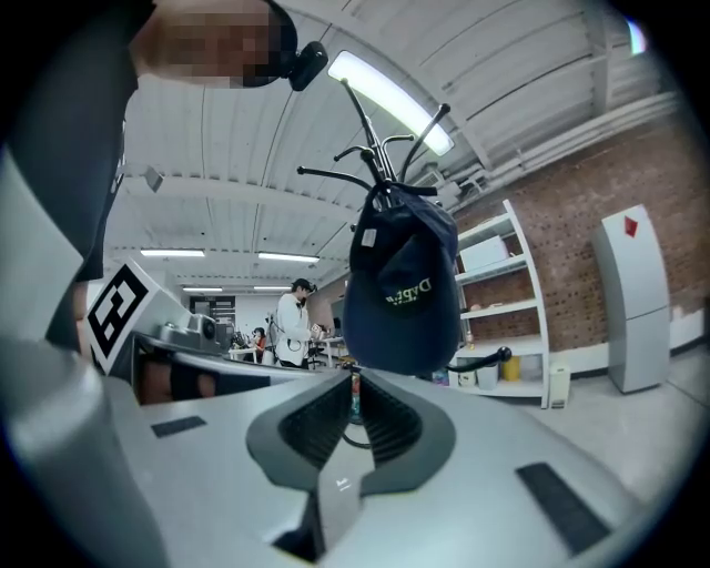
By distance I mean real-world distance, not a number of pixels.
Please compute the straight-line distance between the spot at (274, 262) and the spot at (346, 241). 1.95m
How long would a straight line from the spot at (337, 221) to the spot at (338, 210) be? 0.43m
Of the spot at (337, 221) and the spot at (241, 210), which lies nearer to the camera? The spot at (241, 210)
Distance from camera to the spot at (346, 241): does it exceed 6m? (yes/no) No
I need to know which is nearer the camera, the spot at (472, 283) or the spot at (274, 262). The spot at (472, 283)
i need the depth for the spot at (338, 210) 2.41m
is the spot at (326, 156) further away than 0.96m from cam
(yes/no) Yes
dist the spot at (241, 210) to the spot at (472, 283)? 3.42m
